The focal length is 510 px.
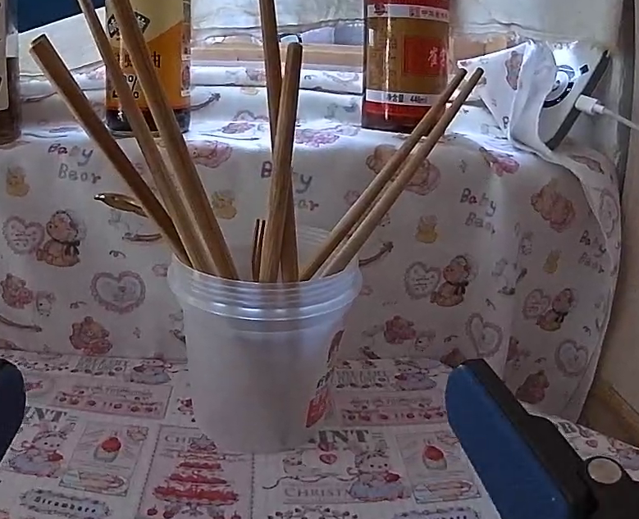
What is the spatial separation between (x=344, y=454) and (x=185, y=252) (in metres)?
0.14

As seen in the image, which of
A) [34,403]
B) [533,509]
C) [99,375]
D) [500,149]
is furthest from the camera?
[500,149]

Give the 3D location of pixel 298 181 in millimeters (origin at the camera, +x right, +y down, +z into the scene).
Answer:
(-12, -46, 295)

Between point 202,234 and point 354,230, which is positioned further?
point 354,230

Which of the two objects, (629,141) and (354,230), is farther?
(629,141)

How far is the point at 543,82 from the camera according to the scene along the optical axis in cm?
33.1

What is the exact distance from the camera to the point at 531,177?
1.027 ft

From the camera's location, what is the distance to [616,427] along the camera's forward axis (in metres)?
0.32

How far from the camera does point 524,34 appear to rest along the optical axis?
31.0cm

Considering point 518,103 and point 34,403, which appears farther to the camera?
point 518,103

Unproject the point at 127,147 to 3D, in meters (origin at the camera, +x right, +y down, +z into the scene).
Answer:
(-0.113, -0.067, 0.279)

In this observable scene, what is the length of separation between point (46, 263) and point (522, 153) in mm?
327

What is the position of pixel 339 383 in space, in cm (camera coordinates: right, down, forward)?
(1.4, 8.1, 32.3)

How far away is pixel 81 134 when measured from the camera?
300 millimetres

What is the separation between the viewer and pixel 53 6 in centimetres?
29.7

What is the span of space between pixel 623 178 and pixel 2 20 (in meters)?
0.45

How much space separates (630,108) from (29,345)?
46.3cm

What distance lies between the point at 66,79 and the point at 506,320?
30.0cm

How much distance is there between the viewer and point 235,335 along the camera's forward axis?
0.725 ft

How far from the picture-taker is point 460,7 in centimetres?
30.9

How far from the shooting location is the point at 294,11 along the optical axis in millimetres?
277

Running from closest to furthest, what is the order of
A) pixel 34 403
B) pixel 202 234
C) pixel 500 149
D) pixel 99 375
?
1. pixel 202 234
2. pixel 34 403
3. pixel 99 375
4. pixel 500 149

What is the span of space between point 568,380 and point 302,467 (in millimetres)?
251
